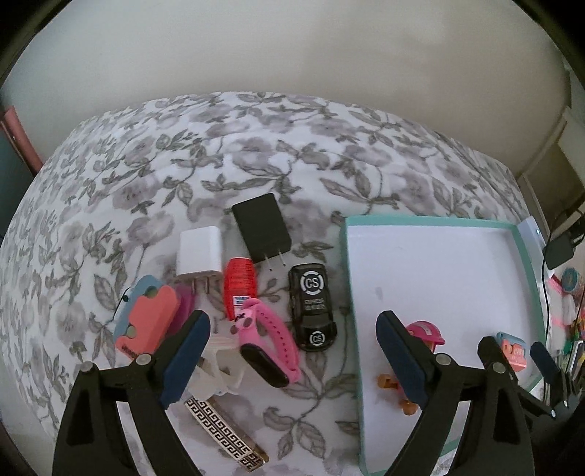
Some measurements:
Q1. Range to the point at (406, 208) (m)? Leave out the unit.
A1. 0.234

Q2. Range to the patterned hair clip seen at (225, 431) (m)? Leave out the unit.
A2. 0.124

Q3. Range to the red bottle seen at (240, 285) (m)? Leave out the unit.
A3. 0.171

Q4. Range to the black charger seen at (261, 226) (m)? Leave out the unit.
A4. 0.188

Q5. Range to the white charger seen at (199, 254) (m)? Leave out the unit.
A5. 0.176

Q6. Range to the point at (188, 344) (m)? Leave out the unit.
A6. 0.082

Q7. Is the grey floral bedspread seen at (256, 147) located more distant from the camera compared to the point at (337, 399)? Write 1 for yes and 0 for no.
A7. 1

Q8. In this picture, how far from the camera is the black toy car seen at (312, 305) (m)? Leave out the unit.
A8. 0.160

